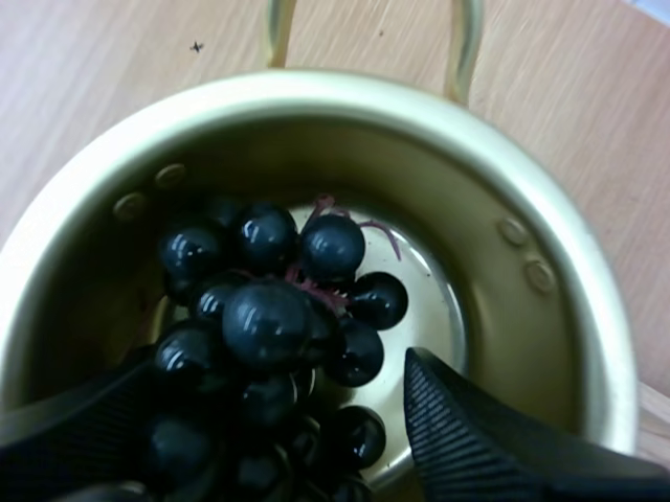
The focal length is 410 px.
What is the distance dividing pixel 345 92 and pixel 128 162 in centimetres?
5.7

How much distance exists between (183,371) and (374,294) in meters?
0.060

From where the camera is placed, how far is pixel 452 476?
3.09 inches

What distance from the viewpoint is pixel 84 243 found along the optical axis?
10.7 centimetres

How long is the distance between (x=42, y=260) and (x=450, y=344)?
14.2 cm

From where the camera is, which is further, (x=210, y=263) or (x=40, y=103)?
(x=40, y=103)

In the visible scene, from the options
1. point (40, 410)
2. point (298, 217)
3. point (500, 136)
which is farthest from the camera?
point (298, 217)

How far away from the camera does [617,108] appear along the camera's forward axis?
0.584ft

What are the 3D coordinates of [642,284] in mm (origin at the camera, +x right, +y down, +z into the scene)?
(131, 13, 174)

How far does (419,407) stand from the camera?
0.332 ft

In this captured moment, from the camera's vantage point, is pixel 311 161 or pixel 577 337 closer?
pixel 577 337

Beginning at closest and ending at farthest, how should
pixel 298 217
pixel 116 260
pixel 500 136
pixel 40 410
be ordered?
1. pixel 40 410
2. pixel 500 136
3. pixel 116 260
4. pixel 298 217

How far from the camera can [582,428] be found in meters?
0.104

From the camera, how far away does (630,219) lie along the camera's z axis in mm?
176

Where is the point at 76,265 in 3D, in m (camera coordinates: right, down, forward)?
(-0.071, 0.003, 0.108)

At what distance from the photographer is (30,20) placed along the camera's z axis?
17.5 cm

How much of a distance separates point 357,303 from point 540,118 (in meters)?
0.122

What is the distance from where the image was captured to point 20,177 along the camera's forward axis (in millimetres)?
171

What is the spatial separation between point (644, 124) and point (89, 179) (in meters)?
0.215

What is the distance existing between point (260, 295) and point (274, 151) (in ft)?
0.169

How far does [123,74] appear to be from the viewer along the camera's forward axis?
174 millimetres

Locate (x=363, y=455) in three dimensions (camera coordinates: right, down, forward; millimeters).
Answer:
(7, 60, 121)

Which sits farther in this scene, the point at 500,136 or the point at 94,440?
the point at 500,136
